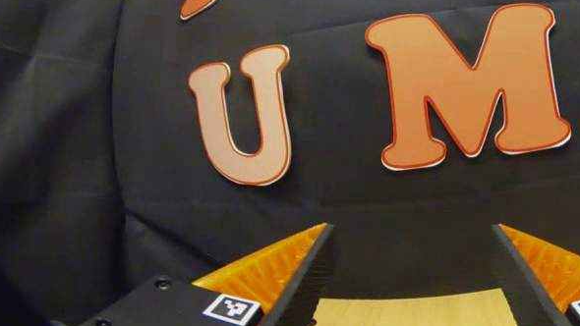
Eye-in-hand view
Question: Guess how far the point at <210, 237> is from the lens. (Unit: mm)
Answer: approximately 853mm

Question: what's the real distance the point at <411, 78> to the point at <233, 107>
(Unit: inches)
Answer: approximately 16in

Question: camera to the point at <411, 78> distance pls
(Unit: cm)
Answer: approximately 54cm

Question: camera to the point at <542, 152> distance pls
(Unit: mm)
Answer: approximately 472mm

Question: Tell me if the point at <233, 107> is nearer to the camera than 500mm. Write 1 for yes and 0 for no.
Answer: 0

